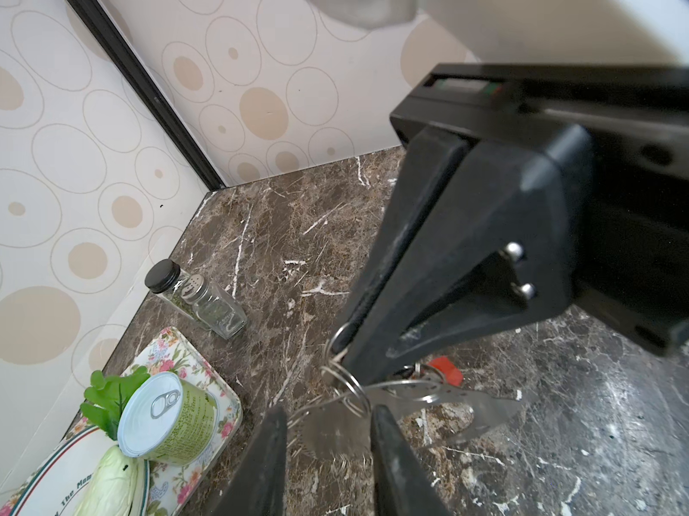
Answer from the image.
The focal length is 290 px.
1. Panning which way, right or left, would carry the floral tray at column 171, row 353 out of view before it ever reaches the centre?
right
2. To move the floral tray at column 171, row 353 farther from the middle of the picture, which way would it have to go, right or left?
left
